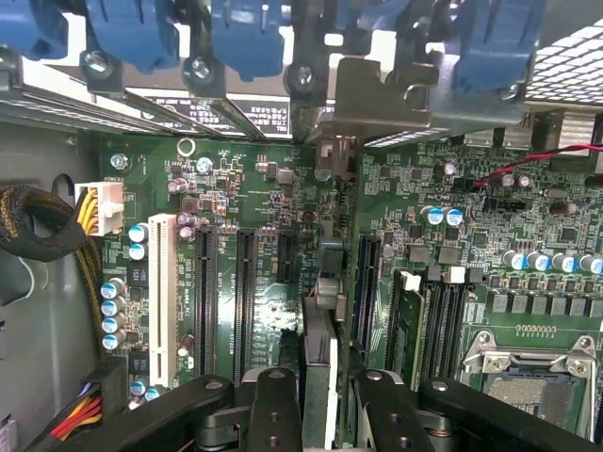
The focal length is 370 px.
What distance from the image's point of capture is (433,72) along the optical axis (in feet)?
0.236

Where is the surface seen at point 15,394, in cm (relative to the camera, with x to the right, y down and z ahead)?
(-11.4, 6.5, 14.6)

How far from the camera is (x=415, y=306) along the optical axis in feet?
0.559

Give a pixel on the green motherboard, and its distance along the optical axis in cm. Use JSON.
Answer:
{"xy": [253, 179], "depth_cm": 18.5}

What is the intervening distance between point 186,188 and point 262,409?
0.126m

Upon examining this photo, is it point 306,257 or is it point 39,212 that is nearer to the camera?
point 39,212

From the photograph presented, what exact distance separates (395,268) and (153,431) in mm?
142

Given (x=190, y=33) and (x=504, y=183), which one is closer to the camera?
(x=190, y=33)

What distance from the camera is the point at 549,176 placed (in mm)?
186

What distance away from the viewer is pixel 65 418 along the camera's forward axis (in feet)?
0.527

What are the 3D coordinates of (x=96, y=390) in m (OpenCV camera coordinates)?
(-0.098, 0.077, 0.176)

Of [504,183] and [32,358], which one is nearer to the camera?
[32,358]

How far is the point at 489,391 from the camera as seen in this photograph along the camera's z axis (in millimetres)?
202

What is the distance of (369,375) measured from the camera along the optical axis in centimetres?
10.6

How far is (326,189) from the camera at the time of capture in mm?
187

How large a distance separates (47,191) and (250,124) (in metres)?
0.090

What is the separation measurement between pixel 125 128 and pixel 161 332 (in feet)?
0.325

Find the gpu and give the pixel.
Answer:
[320,329]

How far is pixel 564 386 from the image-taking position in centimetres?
20.3
